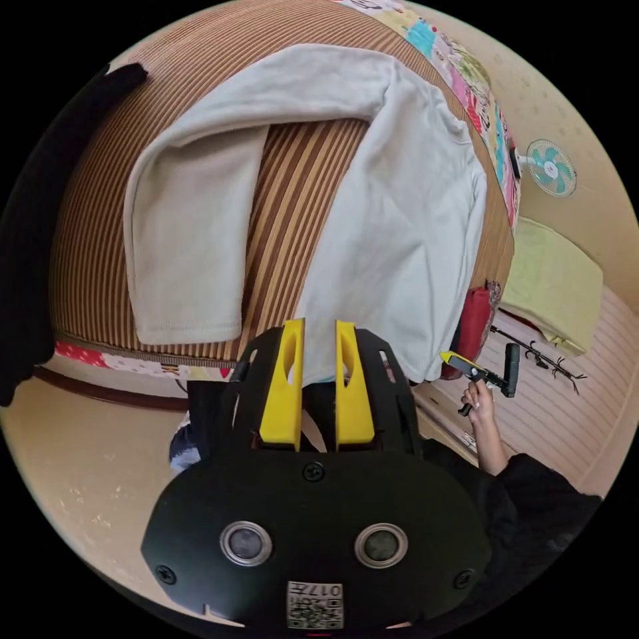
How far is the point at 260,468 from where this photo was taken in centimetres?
4.5

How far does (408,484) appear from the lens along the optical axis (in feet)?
0.13

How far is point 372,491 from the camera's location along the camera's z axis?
40mm

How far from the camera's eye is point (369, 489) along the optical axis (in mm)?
40

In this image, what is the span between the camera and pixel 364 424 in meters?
0.07

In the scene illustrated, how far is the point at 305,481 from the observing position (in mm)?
43

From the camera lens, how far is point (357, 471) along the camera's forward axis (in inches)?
1.78

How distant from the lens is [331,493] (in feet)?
0.13
